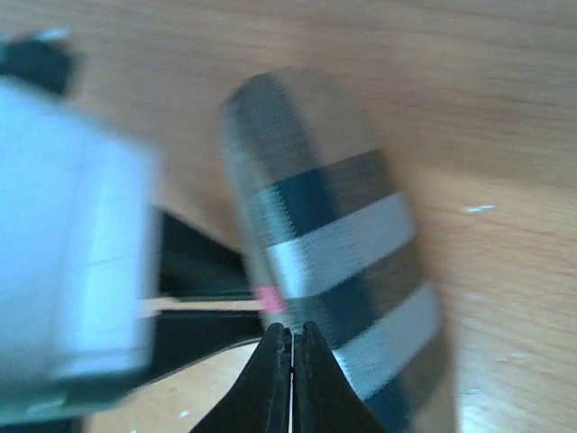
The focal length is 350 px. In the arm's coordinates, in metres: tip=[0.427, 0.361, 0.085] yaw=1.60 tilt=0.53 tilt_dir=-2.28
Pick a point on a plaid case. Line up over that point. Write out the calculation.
Plaid case: at (338, 244)
Spot straight below the gripper: (355, 267)
Error right in the picture ≈ 0.006 m, after correcting for the viewing angle (in raw pixels, the point is left of the landing spot)
Error up in the picture ≈ 0.021 m
Picture right, in the arm's axes = (cos(yaw), sin(yaw)) = (cos(1.60), sin(1.60)) = (-0.029, 1.000)
Picture up, in the arm's axes = (-sin(yaw), cos(yaw)) = (-1.000, -0.029)
Move = error right × picture right + error up × picture up = 0.006 × (-0.029, 1.000) + 0.021 × (-1.000, -0.029) = (-0.021, 0.005) m
Goal = tip + move = (0.427, 0.361) + (-0.021, 0.005) = (0.406, 0.366) m
Length of the move = √((-0.021)² + 0.005²) = 0.022 m
Lined up already (within 0.02 m)? 0.022 ≥ 0.02, so no
